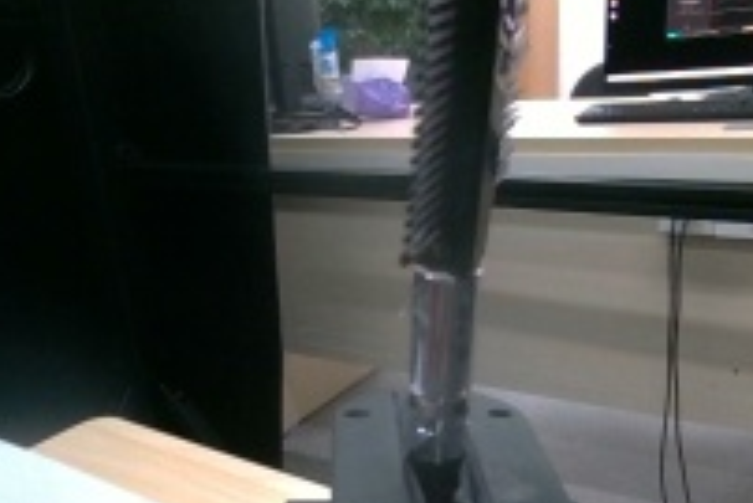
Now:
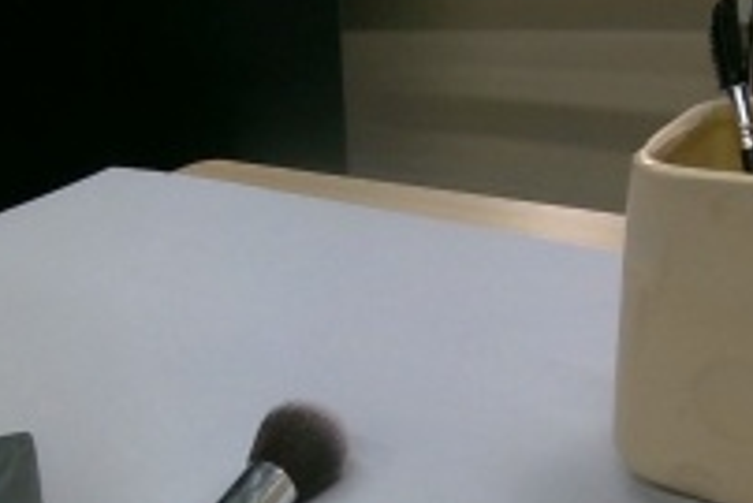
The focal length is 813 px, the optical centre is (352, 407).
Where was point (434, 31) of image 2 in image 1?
[372, 219]
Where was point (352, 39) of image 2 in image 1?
[294, 221]
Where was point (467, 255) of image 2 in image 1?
out of view
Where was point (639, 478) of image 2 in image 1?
out of view
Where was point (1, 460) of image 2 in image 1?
on the gripper
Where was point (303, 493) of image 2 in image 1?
out of view
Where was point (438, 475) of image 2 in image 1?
out of view
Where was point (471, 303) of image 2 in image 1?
out of view
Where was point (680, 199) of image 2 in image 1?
out of view
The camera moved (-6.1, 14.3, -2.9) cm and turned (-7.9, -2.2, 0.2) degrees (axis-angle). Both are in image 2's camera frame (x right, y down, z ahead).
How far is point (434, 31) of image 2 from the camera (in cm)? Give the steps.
Same point in image 1: (372, 219)
Lens distortion: small
With the camera's turn undone = (372, 219) rotated by (7.9, 2.2, -0.2) degrees = (404, 96)
Shift in y = 96 - 31 = 65 px
Pixels from centre = 96 - 407 = -311 px
Depth = (focal length · move down - pixels from centre · move ahead) / shift = (813 · 14.3 - (-311) · (-2.9)) / 65 = (11625.9 - 901.9) / 65 = 10724 / 65 = 165.0 cm
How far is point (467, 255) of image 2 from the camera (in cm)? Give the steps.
Same point in image 1: out of view, so can't triangulate
Depth by eye ≈ 44.8 cm
